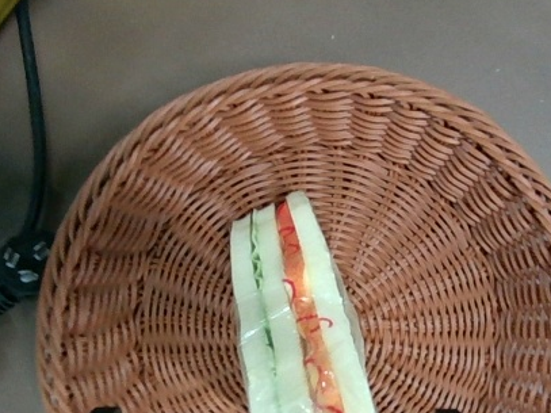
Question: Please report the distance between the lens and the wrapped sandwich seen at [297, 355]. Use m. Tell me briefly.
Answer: Depth: 0.222 meters.

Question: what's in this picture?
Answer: A round woven basket on a grey surface holds what looks like a wrapped sandwich with green and orange-red layers, and a black cable runs along the left side.

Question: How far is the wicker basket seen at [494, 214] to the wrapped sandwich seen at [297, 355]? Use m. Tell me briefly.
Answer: About 0.141 meters.

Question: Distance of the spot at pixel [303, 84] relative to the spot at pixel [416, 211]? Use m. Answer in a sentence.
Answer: The distance is about 0.100 meters.

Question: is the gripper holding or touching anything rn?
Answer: No, it doesn't appear to be holding or touching anything.

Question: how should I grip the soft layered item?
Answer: Gently, across its narrow sides

